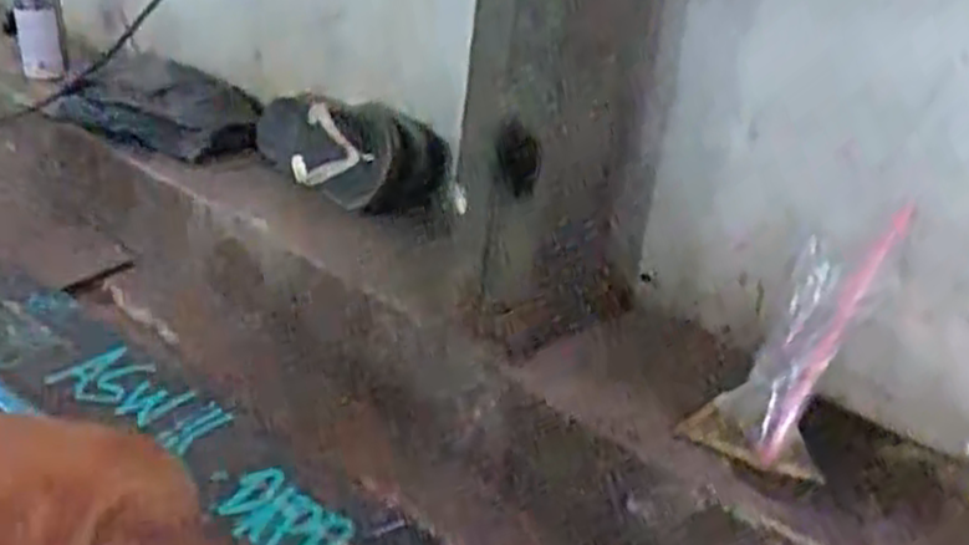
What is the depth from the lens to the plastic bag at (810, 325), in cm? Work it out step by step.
Opposite edges: (906, 204), (809, 480)
Real span across the line of sight: about 23.9 cm
Span in pixels = sqrt((906 - 809)^2 + (480 - 204)^2) = 293 px
Focal length: about 970 px
Distance = focal length * real span / span in pixels = 970 * 23.9 / 293 = 79.1 cm
